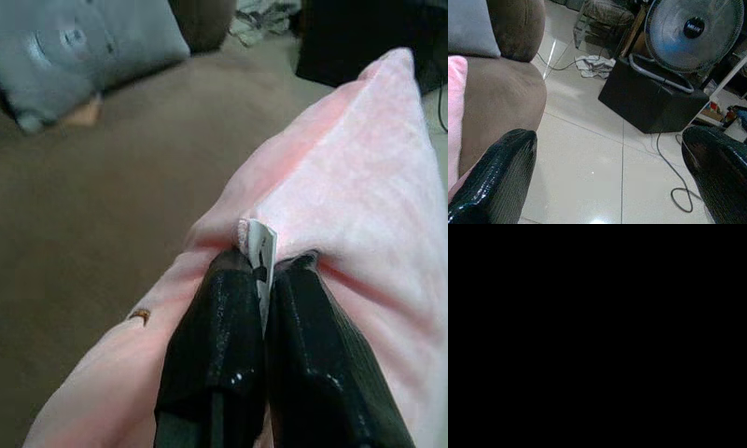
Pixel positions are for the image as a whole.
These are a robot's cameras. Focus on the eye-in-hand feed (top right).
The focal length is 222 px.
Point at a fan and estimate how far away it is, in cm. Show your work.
Pixel: (692, 28)
Opposite edges: (647, 14), (729, 48)
Apparent size = sqrt((729 - 647)^2 + (48 - 14)^2) = 89 px
Real size: about 46.7 cm
Distance = focal length * real size / apparent size = 222 * 46.7 / 89 = 116.5 cm
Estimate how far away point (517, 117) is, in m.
0.569
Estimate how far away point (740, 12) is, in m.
1.070
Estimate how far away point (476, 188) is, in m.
0.059
